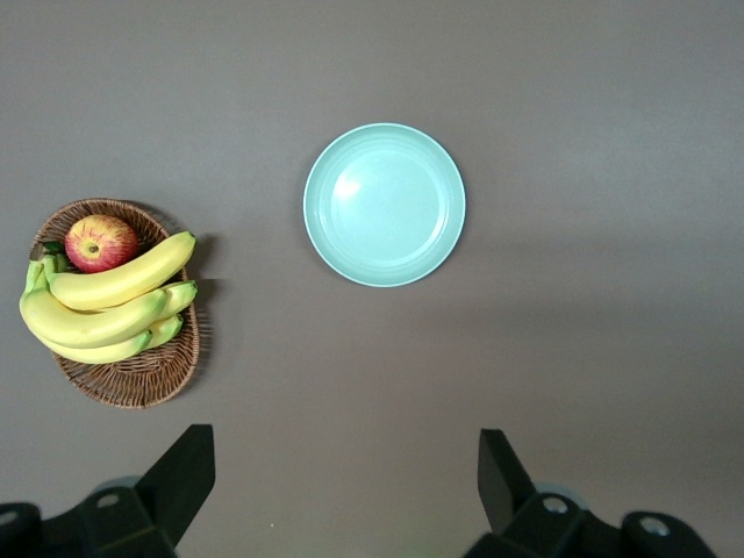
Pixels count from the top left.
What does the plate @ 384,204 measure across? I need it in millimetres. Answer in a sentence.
For the plate @ 384,204, the width is 199 millimetres.

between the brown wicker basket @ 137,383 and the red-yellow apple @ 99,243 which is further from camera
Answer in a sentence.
Comparing how far the brown wicker basket @ 137,383 and the red-yellow apple @ 99,243 are from the camera, the farther is the brown wicker basket.

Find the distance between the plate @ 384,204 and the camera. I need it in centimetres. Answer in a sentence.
The range from the camera to the plate @ 384,204 is 56.8 centimetres.

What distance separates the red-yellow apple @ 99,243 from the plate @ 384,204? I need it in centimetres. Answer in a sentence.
Going straight from the red-yellow apple @ 99,243 to the plate @ 384,204 covers 34.1 centimetres.

